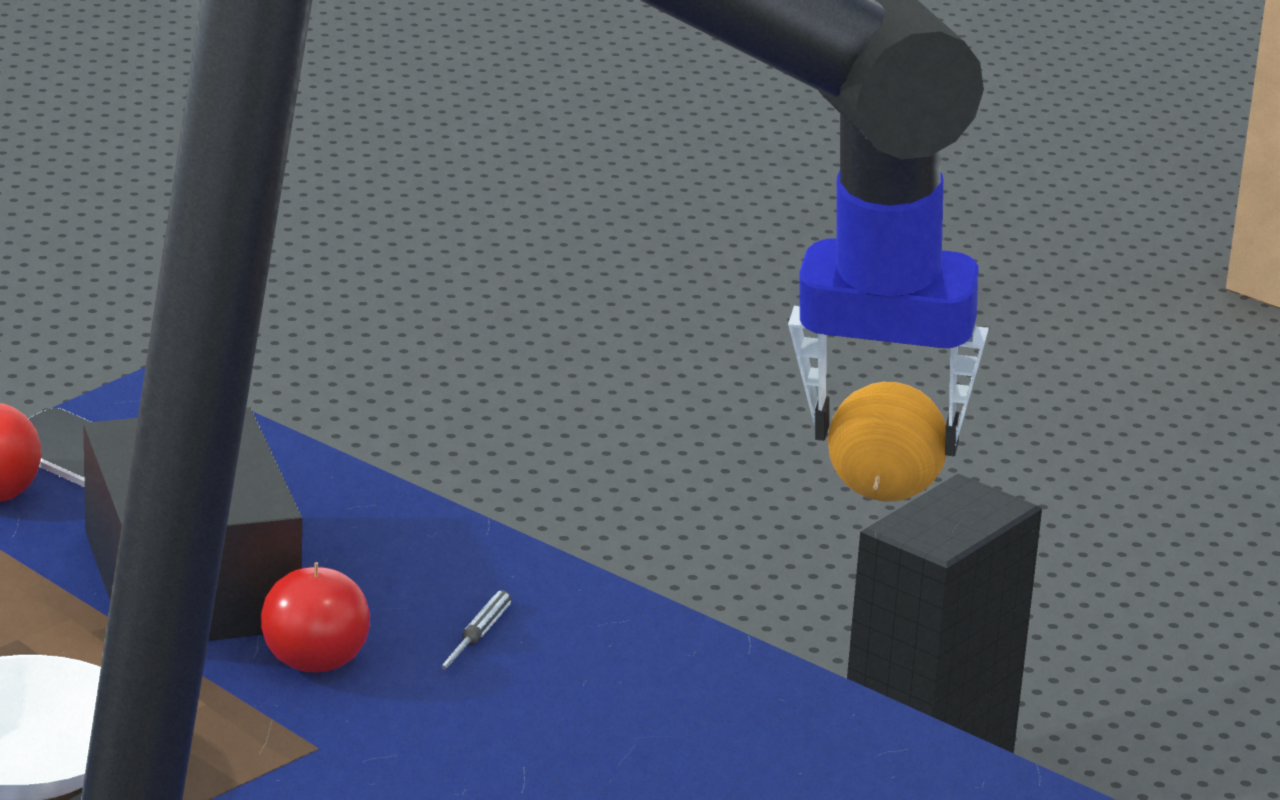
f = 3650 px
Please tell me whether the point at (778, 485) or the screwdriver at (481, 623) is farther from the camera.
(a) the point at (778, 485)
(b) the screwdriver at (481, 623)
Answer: a
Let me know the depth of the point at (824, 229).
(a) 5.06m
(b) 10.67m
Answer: a
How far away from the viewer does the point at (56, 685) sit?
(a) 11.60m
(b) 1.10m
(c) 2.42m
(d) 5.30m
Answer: c
